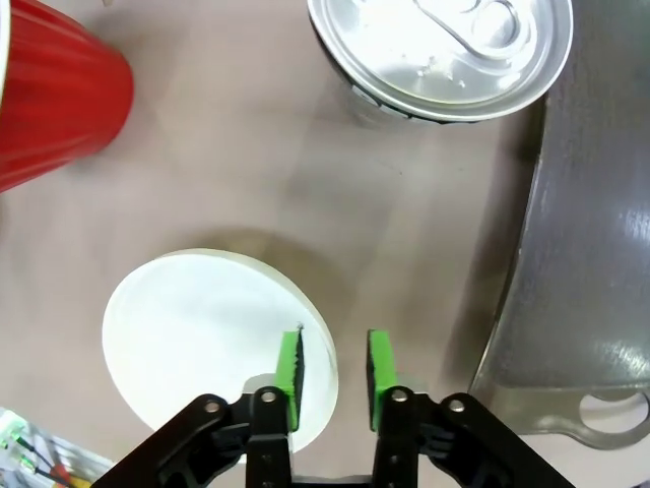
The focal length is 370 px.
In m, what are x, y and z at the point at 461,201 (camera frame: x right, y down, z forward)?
(0.065, -0.025, 0.173)

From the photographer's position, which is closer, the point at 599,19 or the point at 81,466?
the point at 599,19

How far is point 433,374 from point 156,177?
18.9 cm

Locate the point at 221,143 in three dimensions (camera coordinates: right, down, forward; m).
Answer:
(-0.053, -0.053, 0.171)

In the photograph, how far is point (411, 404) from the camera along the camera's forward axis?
0.095 metres

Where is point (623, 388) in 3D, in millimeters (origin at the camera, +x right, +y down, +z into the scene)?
(220, 102, 200)

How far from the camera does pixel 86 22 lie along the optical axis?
0.152 m

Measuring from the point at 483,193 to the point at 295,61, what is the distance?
11.2 cm

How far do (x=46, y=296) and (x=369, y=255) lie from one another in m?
0.221

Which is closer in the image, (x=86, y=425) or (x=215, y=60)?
(x=215, y=60)

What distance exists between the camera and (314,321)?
0.487 feet

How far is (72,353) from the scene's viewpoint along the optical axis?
214 mm

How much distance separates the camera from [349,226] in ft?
0.588

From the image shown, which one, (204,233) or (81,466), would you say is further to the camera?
(81,466)

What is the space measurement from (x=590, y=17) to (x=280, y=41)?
17.0 cm

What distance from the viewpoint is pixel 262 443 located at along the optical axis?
0.260 ft

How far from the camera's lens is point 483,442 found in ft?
0.256

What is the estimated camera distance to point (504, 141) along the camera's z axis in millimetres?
163

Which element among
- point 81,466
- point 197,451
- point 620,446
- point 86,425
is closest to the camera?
point 197,451

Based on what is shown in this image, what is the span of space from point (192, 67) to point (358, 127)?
3.51 inches

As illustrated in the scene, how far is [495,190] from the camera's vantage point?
0.170 metres

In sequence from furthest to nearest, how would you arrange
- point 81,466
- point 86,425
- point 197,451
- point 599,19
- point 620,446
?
point 81,466
point 86,425
point 620,446
point 599,19
point 197,451

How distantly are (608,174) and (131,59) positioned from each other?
268mm
